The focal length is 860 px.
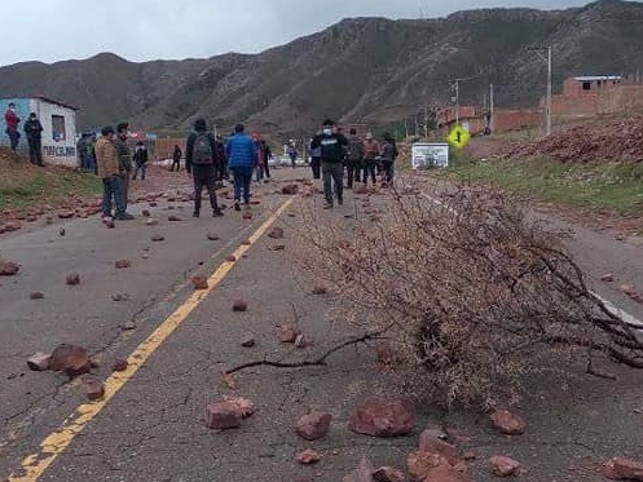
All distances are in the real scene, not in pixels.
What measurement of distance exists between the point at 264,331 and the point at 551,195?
16.7 meters

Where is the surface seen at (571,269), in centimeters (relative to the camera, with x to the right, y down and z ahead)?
(185, 21, 629)

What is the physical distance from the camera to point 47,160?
3677 cm

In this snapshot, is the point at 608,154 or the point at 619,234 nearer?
the point at 619,234

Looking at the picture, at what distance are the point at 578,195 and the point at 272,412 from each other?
17.2 meters

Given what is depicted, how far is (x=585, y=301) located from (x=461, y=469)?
230cm

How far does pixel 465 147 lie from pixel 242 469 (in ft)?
146

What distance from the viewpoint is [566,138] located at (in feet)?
104

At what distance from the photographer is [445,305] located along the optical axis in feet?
16.2

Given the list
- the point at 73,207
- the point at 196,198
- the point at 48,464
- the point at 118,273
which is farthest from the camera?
the point at 73,207

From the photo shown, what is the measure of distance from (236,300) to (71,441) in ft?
12.6

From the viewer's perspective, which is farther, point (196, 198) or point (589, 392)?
point (196, 198)

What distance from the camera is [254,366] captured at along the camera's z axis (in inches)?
235

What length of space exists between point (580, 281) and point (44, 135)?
133 ft

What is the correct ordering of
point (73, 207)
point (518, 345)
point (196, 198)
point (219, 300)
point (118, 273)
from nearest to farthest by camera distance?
point (518, 345) < point (219, 300) < point (118, 273) < point (196, 198) < point (73, 207)

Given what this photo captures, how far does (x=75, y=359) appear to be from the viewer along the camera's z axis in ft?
19.4

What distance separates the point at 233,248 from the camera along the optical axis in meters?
12.6

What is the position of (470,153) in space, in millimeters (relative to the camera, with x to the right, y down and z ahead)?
(8101, -4759, 46635)

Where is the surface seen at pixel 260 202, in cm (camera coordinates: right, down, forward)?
(-162, -102, 2298)

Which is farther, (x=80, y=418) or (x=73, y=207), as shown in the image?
(x=73, y=207)

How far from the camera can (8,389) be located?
18.4 feet

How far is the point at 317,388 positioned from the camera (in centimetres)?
542

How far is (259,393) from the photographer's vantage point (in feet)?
17.6
